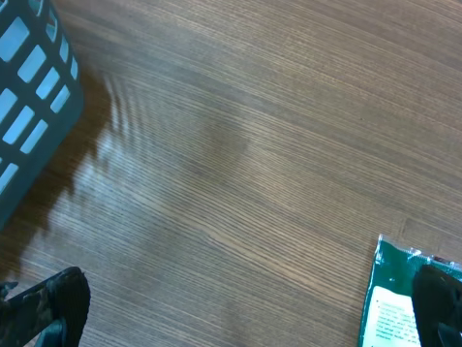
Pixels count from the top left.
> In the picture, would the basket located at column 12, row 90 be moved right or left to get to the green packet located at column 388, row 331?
right
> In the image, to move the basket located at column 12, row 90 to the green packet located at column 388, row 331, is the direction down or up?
down
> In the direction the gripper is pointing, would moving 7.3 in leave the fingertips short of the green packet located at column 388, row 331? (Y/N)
N
